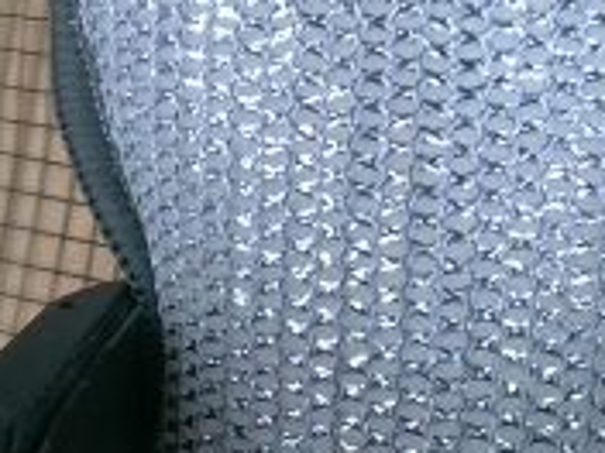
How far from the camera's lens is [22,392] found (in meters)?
0.067

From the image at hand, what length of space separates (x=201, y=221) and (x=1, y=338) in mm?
233

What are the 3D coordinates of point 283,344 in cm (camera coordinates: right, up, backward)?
(-0.2, -1.2, -7.7)

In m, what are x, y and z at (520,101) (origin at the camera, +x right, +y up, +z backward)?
(0.021, 0.012, -0.073)

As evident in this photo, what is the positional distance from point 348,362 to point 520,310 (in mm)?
18

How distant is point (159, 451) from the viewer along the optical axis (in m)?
0.083

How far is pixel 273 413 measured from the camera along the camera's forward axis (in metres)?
0.078

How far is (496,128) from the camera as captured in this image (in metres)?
0.074

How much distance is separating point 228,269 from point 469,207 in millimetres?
25

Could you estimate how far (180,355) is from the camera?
0.267 feet

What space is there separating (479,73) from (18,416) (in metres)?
0.053

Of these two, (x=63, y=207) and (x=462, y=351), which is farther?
(x=63, y=207)

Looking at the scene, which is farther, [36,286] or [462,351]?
[36,286]

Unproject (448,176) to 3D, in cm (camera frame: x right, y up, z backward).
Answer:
(1.5, 0.5, -7.4)

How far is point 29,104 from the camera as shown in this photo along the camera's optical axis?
28.5 centimetres

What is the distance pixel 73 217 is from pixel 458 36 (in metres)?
0.223

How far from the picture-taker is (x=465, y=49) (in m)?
0.074

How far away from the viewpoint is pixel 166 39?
7.9cm

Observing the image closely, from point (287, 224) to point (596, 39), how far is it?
36 mm

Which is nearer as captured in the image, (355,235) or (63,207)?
(355,235)

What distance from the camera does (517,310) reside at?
0.074 metres
